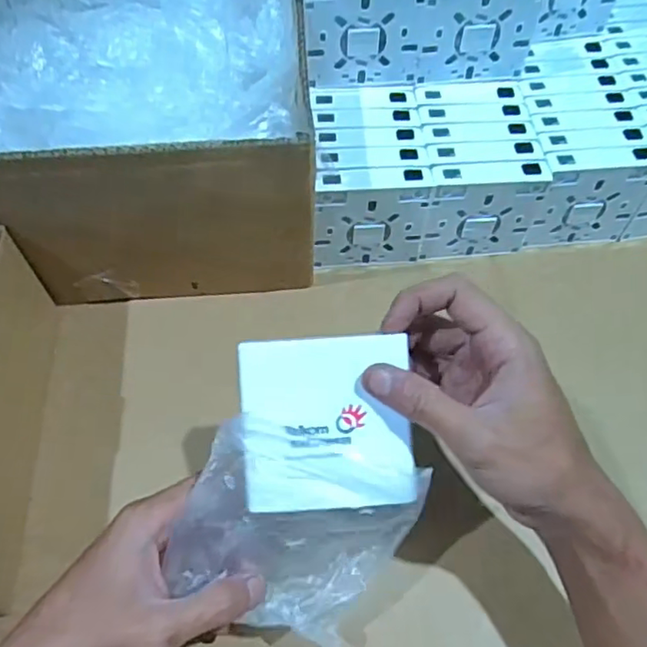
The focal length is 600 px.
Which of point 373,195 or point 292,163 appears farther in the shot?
point 373,195

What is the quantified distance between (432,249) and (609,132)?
0.512ft

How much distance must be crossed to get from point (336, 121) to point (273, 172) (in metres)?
0.121

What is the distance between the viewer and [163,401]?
1.433ft

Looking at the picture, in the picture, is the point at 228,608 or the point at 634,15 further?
the point at 634,15

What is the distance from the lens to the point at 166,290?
46.1 centimetres

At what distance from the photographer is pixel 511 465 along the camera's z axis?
0.270 meters

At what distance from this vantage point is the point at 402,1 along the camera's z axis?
423mm

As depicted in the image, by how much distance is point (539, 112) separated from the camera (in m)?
0.467

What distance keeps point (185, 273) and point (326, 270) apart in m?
0.112

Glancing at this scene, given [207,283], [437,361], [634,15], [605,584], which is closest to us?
[605,584]

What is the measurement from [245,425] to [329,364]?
2.03 inches

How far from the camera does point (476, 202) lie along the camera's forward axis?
442 mm

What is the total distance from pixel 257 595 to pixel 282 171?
237mm

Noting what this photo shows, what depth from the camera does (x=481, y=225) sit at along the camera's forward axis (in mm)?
467

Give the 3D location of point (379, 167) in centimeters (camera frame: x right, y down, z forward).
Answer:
(4.0, -11.1, 43.0)

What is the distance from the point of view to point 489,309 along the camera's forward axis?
301 millimetres

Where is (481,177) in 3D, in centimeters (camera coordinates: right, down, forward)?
(11.2, -10.4, 43.0)

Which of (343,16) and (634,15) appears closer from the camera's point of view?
(343,16)

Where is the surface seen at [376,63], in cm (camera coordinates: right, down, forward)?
(4.0, -19.9, 46.1)

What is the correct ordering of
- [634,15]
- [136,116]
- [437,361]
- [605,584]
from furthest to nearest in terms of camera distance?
[634,15] > [136,116] > [437,361] > [605,584]

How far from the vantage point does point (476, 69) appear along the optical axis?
0.473m

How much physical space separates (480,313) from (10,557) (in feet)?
0.995
